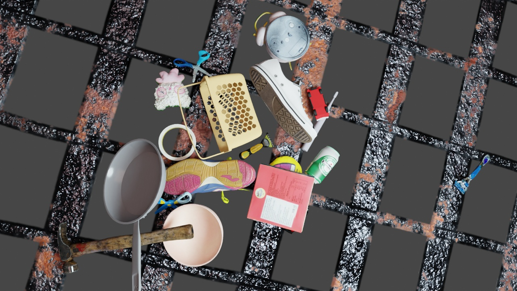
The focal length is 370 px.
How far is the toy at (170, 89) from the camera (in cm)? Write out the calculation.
Opposite edges: (172, 68), (172, 107)
Physical span parallel to the image plane ≈ 9.8 cm
Span in the image = 107 − 68 = 39 px
Depth = focal length × physical span / span in the image = 370 × 9.8 / 39 = 93.0 cm
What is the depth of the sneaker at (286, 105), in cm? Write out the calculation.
Opposite edges: (260, 62), (312, 140)
Physical span parallel to the image plane ≈ 24.6 cm
Span in the image = √((312 − 260)² + (140 − 62)²) = 94 px
Depth = focal length × physical span / span in the image = 370 × 24.6 / 94 = 96.8 cm
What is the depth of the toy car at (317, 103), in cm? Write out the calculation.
Opposite edges: (313, 87), (322, 118)
Physical span parallel to the image plane ≈ 8.7 cm
Span in the image = √((322 − 313)² + (118 − 87)²) = 32 px
Depth = focal length × physical span / span in the image = 370 × 8.7 / 32 = 100.6 cm
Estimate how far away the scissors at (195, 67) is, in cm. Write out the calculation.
Opposite edges: (174, 64), (209, 53)
Physical span parallel to the image plane ≈ 9.3 cm
Span in the image = √((209 − 174)² + (64 − 53)²) = 37 px
Depth = focal length × physical span / span in the image = 370 × 9.3 / 37 = 93.0 cm
